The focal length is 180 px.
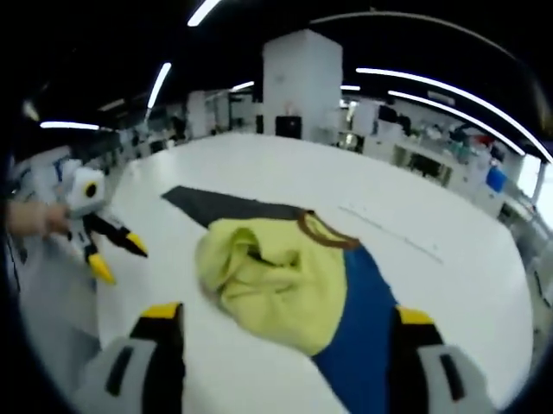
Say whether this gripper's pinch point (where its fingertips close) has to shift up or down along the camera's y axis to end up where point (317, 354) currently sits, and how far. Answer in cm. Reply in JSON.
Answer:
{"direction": "down", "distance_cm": 9.4}

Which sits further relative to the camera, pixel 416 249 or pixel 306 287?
pixel 416 249

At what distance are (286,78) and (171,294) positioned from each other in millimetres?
3181

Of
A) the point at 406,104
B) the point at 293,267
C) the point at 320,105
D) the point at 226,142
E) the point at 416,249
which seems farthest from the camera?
the point at 406,104

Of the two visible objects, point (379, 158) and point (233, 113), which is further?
point (233, 113)

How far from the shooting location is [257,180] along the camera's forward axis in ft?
1.876

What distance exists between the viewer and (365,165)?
0.761 metres

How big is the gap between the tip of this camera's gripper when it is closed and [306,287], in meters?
0.120

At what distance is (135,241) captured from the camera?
20.7 centimetres

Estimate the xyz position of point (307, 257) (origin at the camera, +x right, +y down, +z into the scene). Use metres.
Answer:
(0.037, 0.056, 0.290)

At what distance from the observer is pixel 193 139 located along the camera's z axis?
183.30 inches

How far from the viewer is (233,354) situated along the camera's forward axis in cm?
16.5

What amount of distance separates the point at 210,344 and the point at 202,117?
20.144 ft

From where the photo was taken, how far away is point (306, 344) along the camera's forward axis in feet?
0.556

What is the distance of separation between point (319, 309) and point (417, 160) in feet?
10.567

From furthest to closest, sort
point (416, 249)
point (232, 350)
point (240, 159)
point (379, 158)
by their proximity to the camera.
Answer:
point (379, 158), point (240, 159), point (416, 249), point (232, 350)

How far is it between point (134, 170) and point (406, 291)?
4.692 ft

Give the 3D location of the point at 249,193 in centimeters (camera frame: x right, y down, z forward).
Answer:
(-9.7, -8.1, 49.2)

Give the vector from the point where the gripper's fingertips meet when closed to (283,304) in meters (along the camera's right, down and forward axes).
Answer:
(-0.012, 0.047, 0.081)

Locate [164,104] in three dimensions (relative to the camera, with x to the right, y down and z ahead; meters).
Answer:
(-3.531, -3.496, 3.613)

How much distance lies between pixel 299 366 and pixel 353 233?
27.1 centimetres

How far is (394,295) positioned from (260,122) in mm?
3607

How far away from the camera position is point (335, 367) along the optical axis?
0.147m

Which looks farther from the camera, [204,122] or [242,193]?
[204,122]

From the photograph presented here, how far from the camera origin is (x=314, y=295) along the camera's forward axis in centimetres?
23.0

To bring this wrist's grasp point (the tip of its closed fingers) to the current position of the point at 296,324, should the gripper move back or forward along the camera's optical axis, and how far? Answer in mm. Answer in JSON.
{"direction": "forward", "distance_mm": 58}

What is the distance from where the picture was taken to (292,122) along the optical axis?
235.4 centimetres
